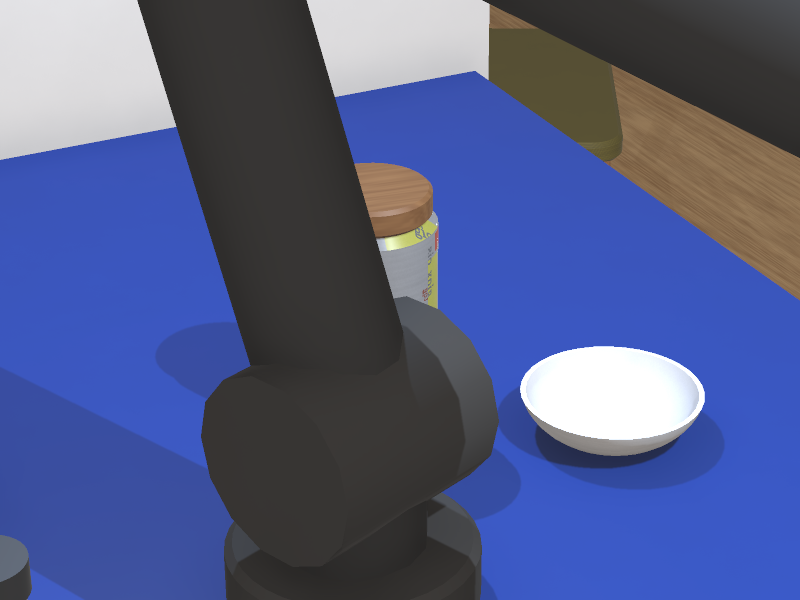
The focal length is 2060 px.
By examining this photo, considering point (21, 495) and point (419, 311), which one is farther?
point (21, 495)

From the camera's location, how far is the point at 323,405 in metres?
0.904

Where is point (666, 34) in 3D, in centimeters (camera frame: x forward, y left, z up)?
(71.1, -9.2, 9.1)

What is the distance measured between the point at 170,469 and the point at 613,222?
1.323 ft

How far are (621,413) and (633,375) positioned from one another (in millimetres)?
28

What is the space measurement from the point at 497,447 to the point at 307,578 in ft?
0.652

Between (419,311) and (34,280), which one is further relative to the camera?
(34,280)

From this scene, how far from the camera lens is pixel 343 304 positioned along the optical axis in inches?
36.11

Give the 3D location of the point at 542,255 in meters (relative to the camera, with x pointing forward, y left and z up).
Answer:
(1.334, -0.092, 0.029)

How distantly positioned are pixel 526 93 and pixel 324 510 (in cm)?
187.7

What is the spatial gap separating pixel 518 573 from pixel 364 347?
17.0 cm

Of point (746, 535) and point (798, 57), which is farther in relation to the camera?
point (746, 535)

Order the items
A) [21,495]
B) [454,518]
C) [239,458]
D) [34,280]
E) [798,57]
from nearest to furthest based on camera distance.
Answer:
[798,57] < [239,458] < [454,518] < [21,495] < [34,280]

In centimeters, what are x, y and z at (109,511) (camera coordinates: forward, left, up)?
(107.4, 15.1, -11.0)

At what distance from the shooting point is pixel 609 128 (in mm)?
2637

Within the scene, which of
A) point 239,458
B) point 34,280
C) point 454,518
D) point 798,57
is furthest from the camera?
point 34,280

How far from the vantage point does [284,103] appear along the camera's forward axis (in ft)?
2.943

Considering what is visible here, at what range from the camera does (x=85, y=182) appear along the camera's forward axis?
1438mm

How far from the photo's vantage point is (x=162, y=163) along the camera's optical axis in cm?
146.6

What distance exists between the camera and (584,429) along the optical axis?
1.136 m

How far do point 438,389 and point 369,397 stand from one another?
4.0cm

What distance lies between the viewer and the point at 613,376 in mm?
1171

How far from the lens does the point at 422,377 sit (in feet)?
3.076
